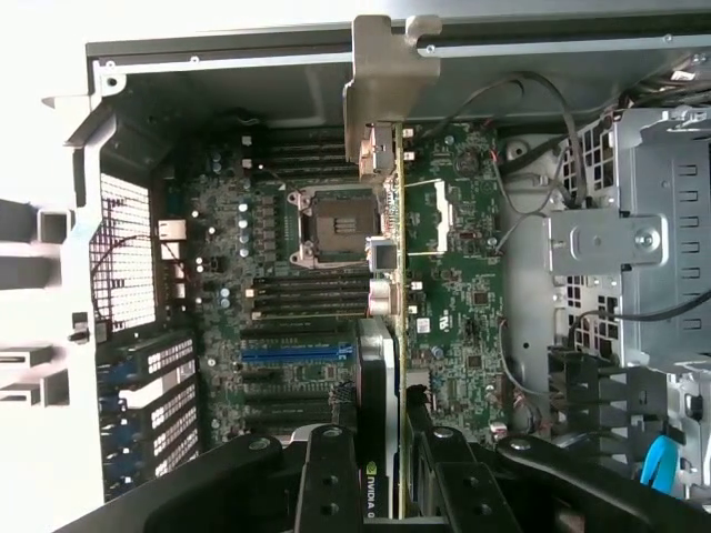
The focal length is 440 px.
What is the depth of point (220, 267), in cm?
40.3
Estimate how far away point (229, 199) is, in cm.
40.4
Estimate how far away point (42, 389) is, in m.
0.385
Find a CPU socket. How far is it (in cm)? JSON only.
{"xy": [337, 217], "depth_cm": 40.2}
